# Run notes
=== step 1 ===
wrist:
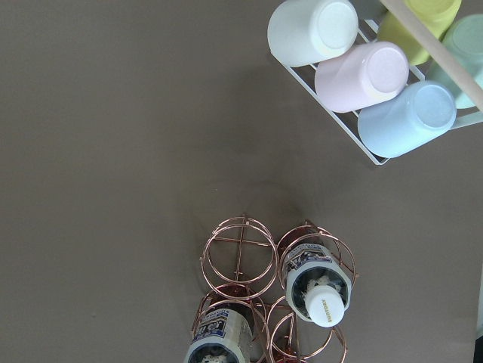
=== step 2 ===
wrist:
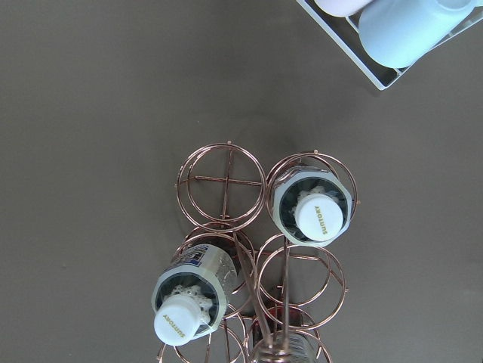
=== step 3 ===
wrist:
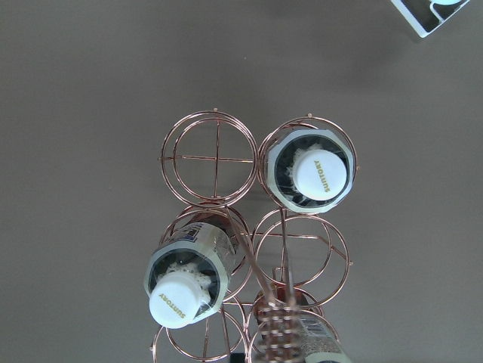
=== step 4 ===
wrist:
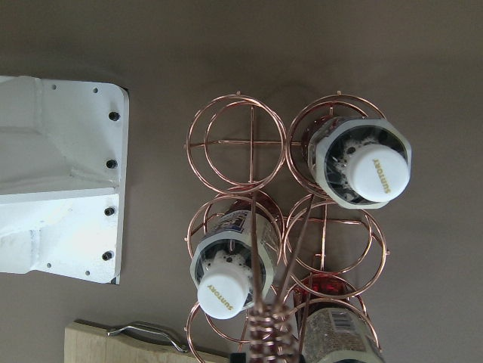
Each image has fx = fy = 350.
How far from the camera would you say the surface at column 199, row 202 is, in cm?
43.8 centimeters
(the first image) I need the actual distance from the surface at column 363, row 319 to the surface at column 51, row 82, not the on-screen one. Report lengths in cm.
57.2 centimeters
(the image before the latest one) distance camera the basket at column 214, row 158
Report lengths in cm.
46.0 centimeters
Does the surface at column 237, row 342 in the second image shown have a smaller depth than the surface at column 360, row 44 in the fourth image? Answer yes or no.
no
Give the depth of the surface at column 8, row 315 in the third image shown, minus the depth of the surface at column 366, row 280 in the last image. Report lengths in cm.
6.8 centimeters
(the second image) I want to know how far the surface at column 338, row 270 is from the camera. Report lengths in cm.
47.0 centimeters
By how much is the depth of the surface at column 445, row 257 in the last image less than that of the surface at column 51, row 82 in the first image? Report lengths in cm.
11.9 centimeters
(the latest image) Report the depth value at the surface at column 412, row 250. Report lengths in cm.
39.3 centimeters
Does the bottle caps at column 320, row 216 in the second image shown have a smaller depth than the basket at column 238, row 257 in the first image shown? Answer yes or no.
yes
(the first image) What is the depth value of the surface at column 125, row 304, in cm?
51.7 centimeters
